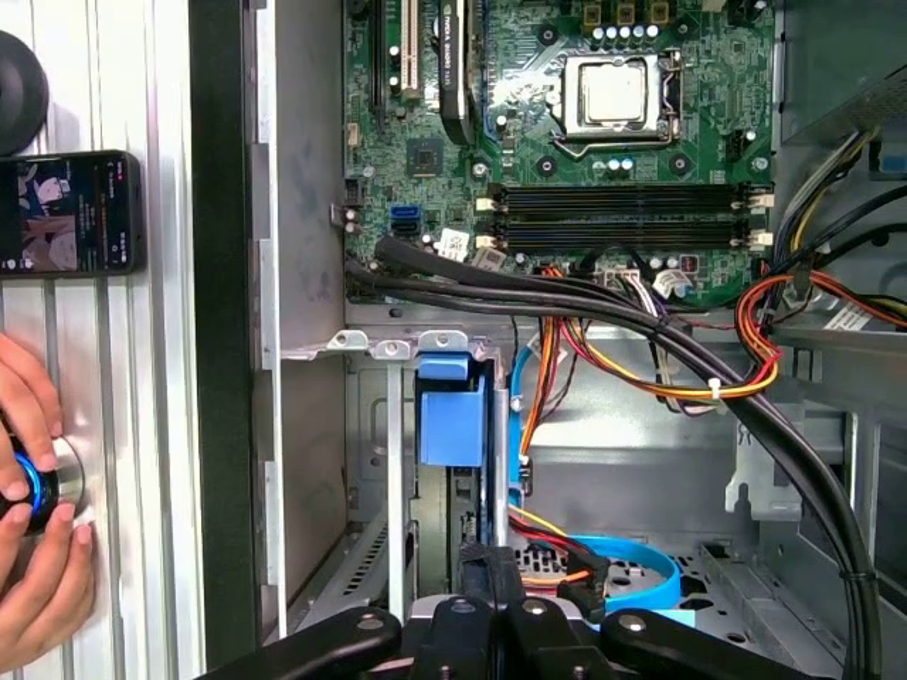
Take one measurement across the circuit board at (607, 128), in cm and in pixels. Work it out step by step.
True size ≈ 24.3 cm
Edges: (346, 131), (770, 127)
Apparent size = √((770 - 346)² + (131 - 127)²) = 424 px
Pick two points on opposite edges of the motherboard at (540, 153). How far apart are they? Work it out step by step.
True size ≈ 24.5 cm
Edges: (346, 153), (770, 153)
Apparent size = 770 - 346 = 424 px
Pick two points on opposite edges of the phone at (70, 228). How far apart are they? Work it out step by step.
True size ≈ 7.9 cm
Edges: (66, 154), (73, 276)
Apparent size = √((73 - 66)² + (276 - 154)²) = 122 px
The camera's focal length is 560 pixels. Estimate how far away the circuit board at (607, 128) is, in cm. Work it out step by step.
Depth = focal length × true size / apparent size = 560 × 24.3 / 424 = 32.1 cm
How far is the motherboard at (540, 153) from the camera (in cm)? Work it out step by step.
Depth = focal length × true size / apparent size = 560 × 24.5 / 424 = 32.4 cm
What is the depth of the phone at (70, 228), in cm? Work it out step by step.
Depth = focal length × true size / apparent size = 560 × 7.9 / 122 = 36.3 cm
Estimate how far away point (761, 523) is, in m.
0.326
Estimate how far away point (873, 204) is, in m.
0.288
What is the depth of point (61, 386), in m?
0.388
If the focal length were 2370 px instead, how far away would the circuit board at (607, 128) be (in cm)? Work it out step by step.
Depth = focal length × true size / apparent size = 2370 × 24.3 / 424 = 135.8 cm
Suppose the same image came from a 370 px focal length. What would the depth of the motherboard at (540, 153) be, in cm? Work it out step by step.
Depth = focal length × true size / apparent size = 370 × 24.5 / 424 = 21.4 cm
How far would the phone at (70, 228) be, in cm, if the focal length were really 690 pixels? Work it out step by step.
Depth = focal length × true size / apparent size = 690 × 7.9 / 122 = 44.7 cm
